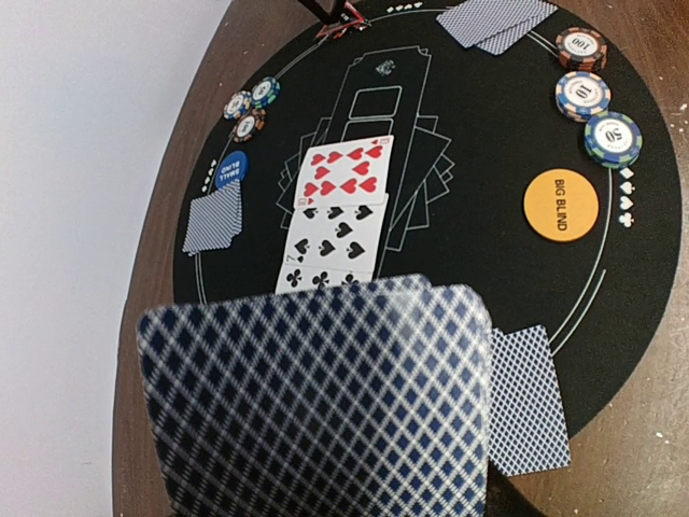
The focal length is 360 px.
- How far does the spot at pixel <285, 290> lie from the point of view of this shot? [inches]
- Approx. 11.4 inches
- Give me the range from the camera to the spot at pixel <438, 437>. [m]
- Approx. 0.061 metres
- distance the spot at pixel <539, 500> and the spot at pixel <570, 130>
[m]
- Approx. 0.238 metres
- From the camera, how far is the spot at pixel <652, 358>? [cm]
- Approx. 15.5 centimetres
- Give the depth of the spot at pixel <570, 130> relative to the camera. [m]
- Approx. 0.206 metres
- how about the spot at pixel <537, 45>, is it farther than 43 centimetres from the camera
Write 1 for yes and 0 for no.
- 0
